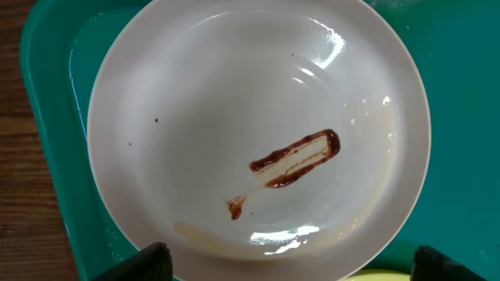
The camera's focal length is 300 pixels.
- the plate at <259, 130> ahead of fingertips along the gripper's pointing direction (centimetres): 9
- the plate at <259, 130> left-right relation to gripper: left
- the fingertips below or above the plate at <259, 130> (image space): below
